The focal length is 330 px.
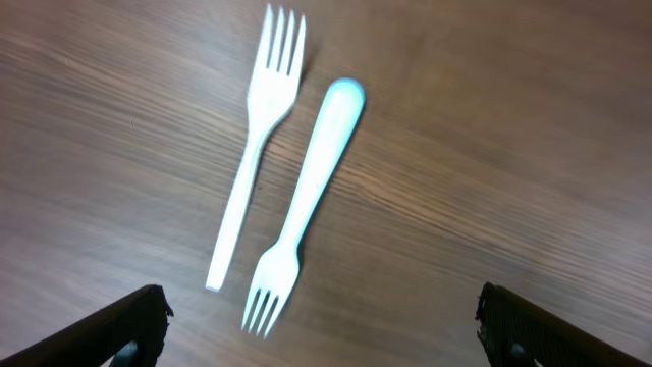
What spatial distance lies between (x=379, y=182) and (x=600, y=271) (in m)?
0.145

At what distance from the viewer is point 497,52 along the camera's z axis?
185mm

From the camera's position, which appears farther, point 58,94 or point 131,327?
point 58,94

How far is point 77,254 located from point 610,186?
330 millimetres

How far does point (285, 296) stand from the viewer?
0.205 metres

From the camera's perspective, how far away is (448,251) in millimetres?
200

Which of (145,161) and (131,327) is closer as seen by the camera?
(131,327)

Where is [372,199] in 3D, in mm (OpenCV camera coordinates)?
(27, 9, 198)

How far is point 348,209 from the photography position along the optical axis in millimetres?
200

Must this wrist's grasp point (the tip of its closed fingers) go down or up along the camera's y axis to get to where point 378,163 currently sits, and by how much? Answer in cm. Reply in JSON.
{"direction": "up", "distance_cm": 4.6}

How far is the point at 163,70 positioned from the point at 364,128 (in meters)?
0.123

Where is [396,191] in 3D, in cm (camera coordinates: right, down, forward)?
(4.2, 0.4, 19.7)

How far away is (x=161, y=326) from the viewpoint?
0.305ft

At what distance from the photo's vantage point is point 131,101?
0.197 meters

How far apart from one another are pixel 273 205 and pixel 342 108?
0.232 feet

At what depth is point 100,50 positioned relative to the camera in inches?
7.65

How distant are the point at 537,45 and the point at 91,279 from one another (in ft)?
1.006

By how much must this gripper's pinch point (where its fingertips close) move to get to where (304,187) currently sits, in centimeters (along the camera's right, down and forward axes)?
(-1.2, -3.2, 9.6)

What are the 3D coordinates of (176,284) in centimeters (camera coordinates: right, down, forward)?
(-9.6, 6.4, 21.1)

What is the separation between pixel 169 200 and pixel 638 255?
285 mm

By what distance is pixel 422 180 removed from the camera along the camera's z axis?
0.196m

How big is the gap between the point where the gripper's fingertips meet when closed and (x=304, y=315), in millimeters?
126

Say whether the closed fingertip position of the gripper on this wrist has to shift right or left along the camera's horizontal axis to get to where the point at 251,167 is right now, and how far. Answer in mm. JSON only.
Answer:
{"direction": "left", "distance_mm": 44}

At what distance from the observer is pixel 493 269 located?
0.200m

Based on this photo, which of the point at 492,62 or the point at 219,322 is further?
the point at 219,322
